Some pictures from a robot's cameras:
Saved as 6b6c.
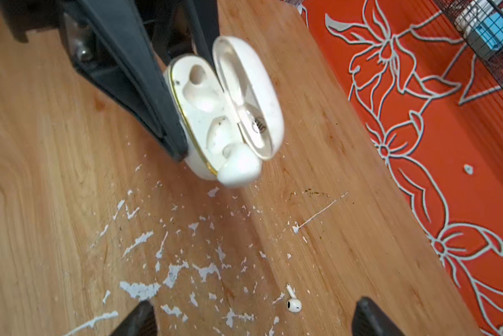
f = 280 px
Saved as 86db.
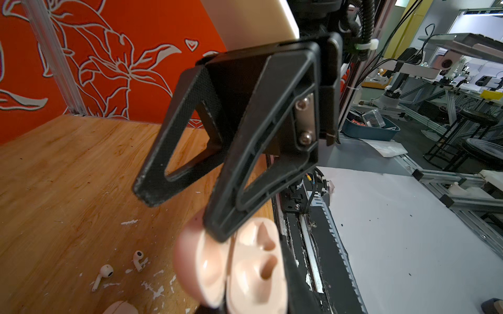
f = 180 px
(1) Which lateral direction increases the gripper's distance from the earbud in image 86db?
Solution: right
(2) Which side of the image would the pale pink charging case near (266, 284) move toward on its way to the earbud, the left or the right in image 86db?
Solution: left
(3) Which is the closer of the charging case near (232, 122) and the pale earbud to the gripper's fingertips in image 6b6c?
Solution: the pale earbud
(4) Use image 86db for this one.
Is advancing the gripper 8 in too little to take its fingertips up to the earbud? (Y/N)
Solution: N
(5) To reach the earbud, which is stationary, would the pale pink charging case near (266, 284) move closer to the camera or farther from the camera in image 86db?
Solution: farther
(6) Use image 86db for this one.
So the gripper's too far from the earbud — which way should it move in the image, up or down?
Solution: down
